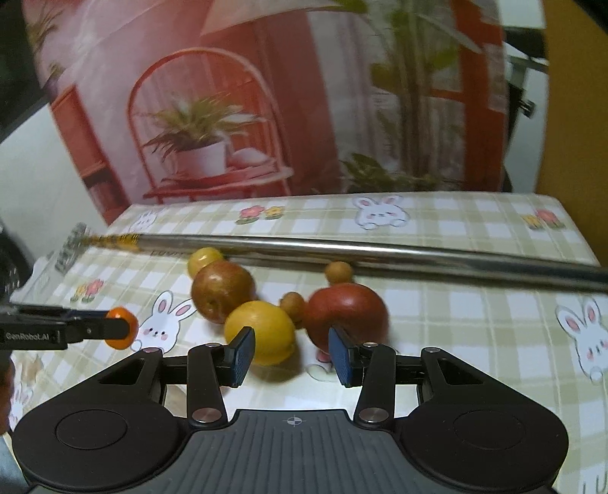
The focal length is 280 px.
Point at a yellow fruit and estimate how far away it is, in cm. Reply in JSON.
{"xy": [262, 330], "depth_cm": 22.5}
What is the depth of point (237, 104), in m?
0.56
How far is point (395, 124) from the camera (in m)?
0.52
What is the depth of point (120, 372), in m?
0.07
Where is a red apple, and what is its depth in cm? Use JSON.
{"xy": [348, 314], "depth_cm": 21.0}
